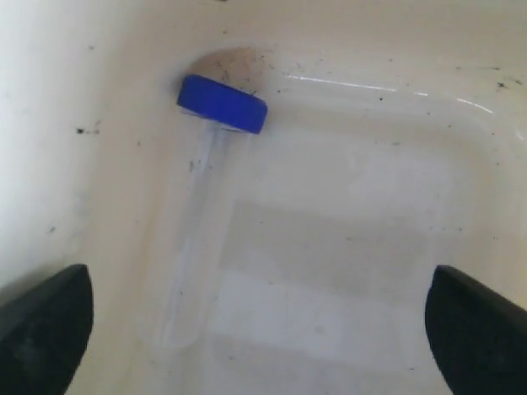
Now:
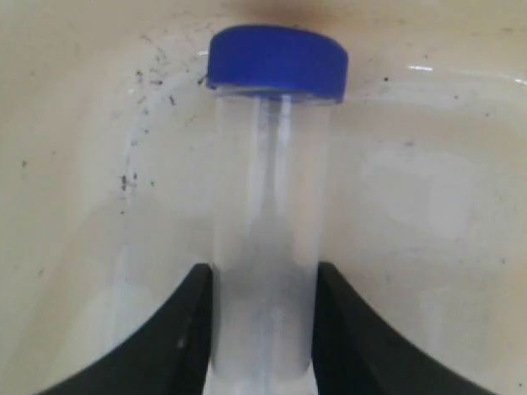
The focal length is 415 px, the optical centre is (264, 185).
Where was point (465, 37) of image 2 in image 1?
[433, 73]
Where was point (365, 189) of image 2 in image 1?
[365, 174]
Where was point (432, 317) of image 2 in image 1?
[409, 268]
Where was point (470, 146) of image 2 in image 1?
[438, 147]
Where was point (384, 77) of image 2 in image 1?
[380, 98]
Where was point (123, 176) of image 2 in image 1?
[195, 158]
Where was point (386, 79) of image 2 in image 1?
[382, 99]
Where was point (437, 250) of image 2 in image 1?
[413, 219]
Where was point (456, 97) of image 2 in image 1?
[429, 113]
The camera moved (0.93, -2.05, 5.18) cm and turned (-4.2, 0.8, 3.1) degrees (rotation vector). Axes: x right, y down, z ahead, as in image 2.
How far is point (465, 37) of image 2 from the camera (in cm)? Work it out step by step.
Same point in image 1: (433, 73)
Lens distortion: small
Without the rotation = (433, 73) rotated by (4.2, -0.8, -3.1) degrees = (423, 31)
Parallax in x = 423 - 465 = -42 px
Pixels from centre = 423 - 264 = 159 px
Depth = (focal length × move right - pixels from centre × move ahead) / parallax = (415 × 0.93 - 159 × 5.18) / (-42) = (385.95 - 823.62) / (-42) = -437.67 / (-42) = 10.4 cm
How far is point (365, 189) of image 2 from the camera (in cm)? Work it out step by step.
Same point in image 1: (365, 174)
Lens distortion: small
Without the rotation = (365, 174) rotated by (4.2, -0.8, -3.1) degrees = (358, 138)
Parallax in y = 138 - 189 = -51 px
Pixels from centre = 138 - 185 = -47 px
Depth = (focal length × move down - pixels from centre × move ahead) / parallax = (415 × (-2.05) - (-47) × 5.18) / (-51) = (-850.75 - (-243.46)) / (-51) = -607.29 / (-51) = 11.9 cm
